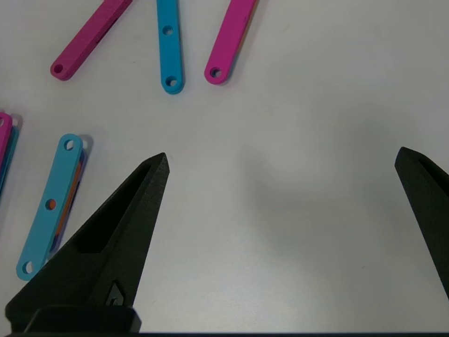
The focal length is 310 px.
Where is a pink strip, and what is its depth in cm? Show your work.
Position in the image: (228, 41)
Endpoints: (217, 35), (240, 44)
Span in the image = sqrt((240 - 217)^2 + (44 - 35)^2) = 25 px
Actual span ≈ 2.1 cm
Distance from the camera = focal length * actual span / span in the image = 310 * 2.1 / 25 = 26.0 cm
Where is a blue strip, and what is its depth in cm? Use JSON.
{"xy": [41, 234], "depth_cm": 23.7}
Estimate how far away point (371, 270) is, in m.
0.214
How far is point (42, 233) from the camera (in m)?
0.237
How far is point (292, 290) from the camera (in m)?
0.218
